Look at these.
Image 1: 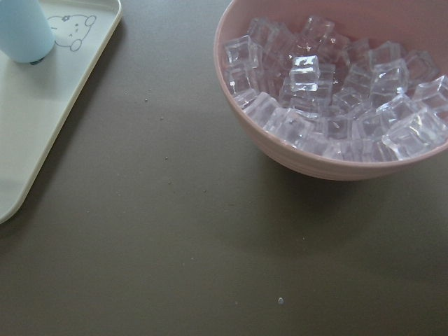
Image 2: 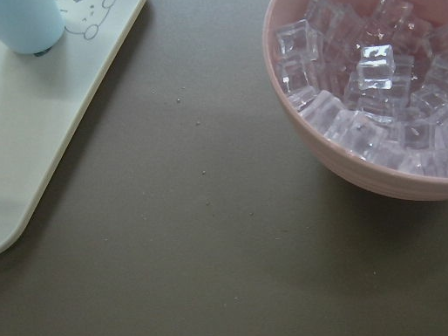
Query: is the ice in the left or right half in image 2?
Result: Right
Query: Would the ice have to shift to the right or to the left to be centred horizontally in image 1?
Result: Left
